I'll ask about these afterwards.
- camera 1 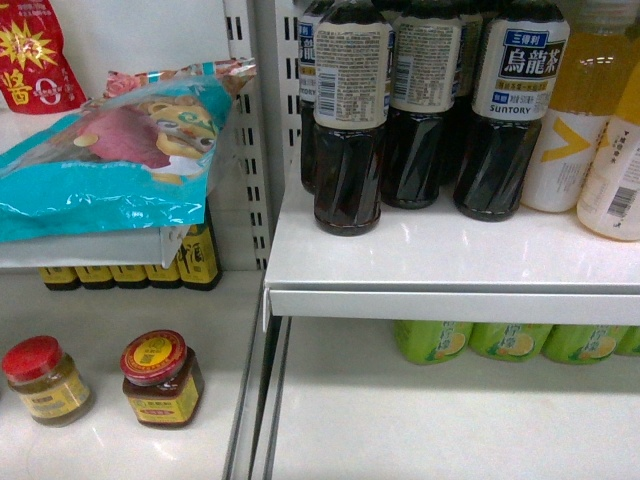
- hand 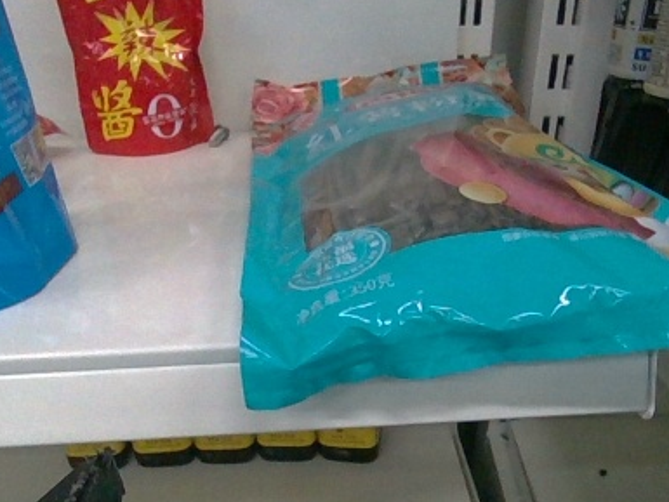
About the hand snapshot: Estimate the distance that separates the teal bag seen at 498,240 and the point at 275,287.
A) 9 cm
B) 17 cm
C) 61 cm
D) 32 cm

A

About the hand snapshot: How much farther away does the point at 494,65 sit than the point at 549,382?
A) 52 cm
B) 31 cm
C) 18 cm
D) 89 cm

B

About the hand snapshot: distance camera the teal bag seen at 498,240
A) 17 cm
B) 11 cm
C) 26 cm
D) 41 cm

C

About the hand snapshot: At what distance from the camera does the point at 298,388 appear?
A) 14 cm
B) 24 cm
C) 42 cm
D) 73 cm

B

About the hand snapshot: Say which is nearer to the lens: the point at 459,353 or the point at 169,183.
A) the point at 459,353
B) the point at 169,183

A

